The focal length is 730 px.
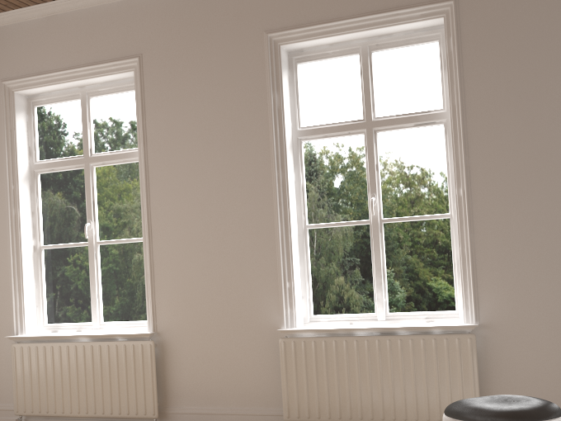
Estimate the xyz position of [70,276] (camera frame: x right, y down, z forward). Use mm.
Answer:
(-1604, 501, 5556)

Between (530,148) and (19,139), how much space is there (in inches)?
146

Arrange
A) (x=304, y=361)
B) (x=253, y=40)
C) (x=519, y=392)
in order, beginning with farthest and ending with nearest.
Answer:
(x=253, y=40), (x=304, y=361), (x=519, y=392)

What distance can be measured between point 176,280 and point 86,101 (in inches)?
62.6

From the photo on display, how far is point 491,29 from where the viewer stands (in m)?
4.36

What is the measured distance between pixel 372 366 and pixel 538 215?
1.32m

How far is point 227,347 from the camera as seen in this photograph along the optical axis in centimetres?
485

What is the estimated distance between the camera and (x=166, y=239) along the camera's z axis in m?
5.04

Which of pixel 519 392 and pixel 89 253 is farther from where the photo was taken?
pixel 89 253

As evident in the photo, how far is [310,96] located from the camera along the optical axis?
16.2ft

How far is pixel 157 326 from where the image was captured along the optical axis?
5.04 meters

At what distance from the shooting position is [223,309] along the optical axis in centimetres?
487

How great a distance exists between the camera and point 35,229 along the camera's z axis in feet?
18.5

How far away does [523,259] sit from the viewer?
4.23 metres

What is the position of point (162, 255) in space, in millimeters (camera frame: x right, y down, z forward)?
(-814, 312, 5050)

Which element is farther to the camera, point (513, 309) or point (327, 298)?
point (327, 298)

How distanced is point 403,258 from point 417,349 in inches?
24.5

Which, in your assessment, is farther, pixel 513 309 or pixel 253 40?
pixel 253 40

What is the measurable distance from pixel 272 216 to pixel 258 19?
1.30 metres

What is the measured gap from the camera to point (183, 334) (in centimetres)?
496

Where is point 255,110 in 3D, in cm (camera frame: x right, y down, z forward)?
(-17, -66, 486)

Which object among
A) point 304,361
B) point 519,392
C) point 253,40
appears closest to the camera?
point 519,392

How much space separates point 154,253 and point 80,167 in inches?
39.7
